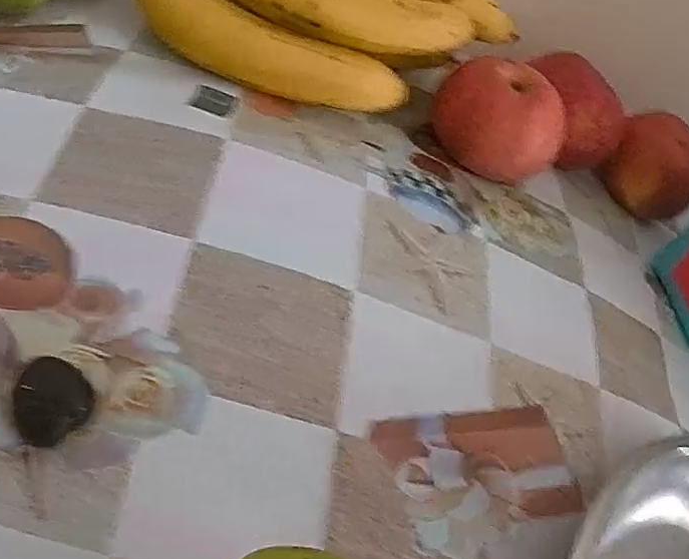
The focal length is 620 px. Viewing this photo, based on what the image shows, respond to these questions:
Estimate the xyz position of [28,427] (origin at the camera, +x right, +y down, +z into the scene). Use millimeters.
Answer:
(-91, 39, 158)

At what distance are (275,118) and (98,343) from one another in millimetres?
150

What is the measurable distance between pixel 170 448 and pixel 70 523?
4.1cm

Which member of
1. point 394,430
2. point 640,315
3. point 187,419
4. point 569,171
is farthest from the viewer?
point 569,171

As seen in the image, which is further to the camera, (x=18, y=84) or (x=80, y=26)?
(x=80, y=26)

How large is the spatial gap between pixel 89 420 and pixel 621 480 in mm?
195

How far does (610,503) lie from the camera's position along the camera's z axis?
204 mm

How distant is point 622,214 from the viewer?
0.399m

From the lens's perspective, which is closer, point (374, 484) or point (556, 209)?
point (374, 484)

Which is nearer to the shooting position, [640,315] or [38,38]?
[38,38]

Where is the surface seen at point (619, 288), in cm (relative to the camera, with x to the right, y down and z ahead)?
(16.1, -0.3, 34.0)

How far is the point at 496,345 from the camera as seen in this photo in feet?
0.875

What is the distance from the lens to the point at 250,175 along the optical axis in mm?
264

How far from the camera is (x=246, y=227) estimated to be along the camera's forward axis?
247 millimetres

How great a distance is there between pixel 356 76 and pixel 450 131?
57 millimetres

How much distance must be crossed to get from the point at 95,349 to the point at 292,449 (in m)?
0.075

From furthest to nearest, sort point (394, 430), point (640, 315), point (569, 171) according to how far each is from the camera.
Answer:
point (569, 171), point (640, 315), point (394, 430)

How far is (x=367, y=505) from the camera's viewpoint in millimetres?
200

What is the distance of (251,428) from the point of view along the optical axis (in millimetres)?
200

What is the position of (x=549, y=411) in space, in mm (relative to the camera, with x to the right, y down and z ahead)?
(91, 54, 259)

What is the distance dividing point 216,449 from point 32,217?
114 millimetres

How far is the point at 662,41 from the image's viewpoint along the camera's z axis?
15.58 inches

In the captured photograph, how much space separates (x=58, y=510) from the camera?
159 mm
